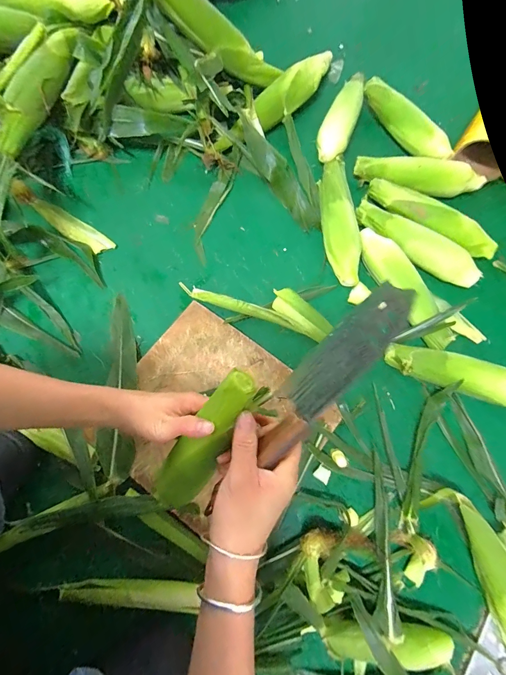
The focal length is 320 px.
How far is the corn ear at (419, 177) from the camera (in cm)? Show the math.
Edge pixels: (353, 170), (486, 182)
Physical size ≈ 24.1 cm
Apparent size = √((486 − 353)² + (182 − 170)²) = 134 px
Depth = focal length × physical size / apparent size = 320 × 24.1 / 134 = 57.6 cm
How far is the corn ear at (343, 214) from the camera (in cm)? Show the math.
Edge pixels: (331, 160), (349, 287)
Physical size ≈ 22.2 cm
Apparent size = √((349 − 331)² + (287 − 160)²) = 128 px
Depth = focal length × physical size / apparent size = 320 × 22.2 / 128 = 55.5 cm
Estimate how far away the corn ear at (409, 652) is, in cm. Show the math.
Edge pixels: (321, 631), (454, 653)
Physical size ≈ 17.0 cm
Apparent size = √((454 − 321)² + (653 − 631)²) = 135 px
Depth = focal length × physical size / apparent size = 320 × 17.0 / 135 = 40.3 cm
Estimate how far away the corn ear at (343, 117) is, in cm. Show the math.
Edge pixels: (359, 73), (322, 163)
Physical size ≈ 19.0 cm
Apparent size = √((359 − 322)² + (163 − 73)²) = 97 px
Depth = focal length × physical size / apparent size = 320 × 19.0 / 97 = 62.7 cm
